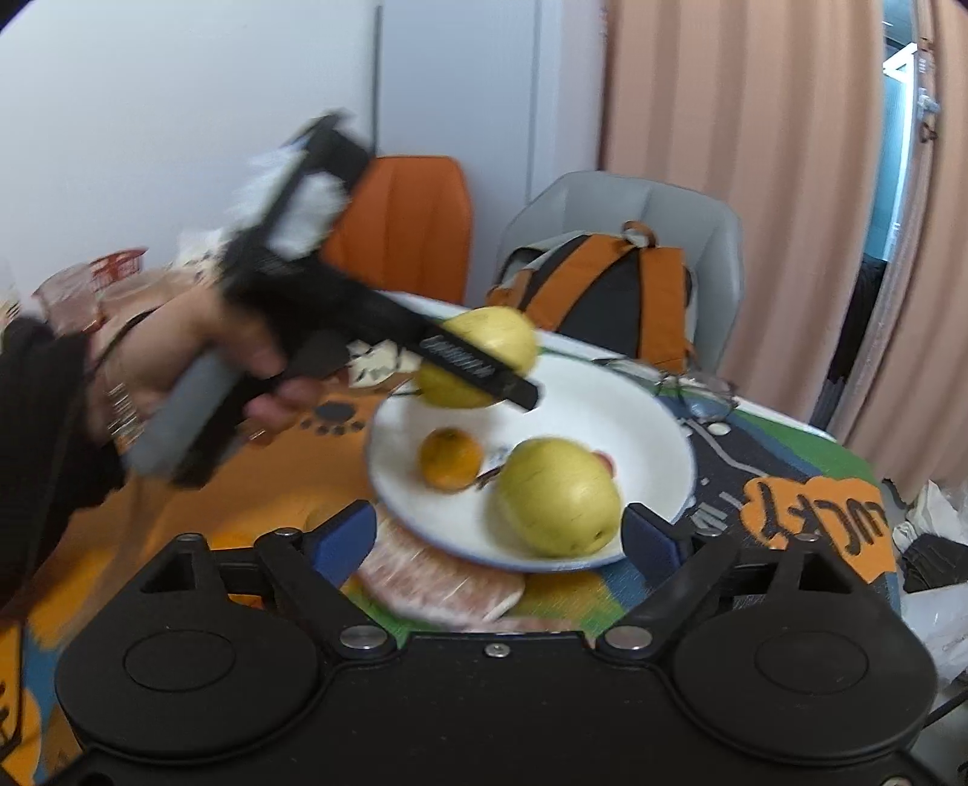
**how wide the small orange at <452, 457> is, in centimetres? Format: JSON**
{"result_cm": 3.8}

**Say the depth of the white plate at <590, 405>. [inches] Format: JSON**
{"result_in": 13.3}

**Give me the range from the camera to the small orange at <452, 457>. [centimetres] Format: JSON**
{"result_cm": 26.7}

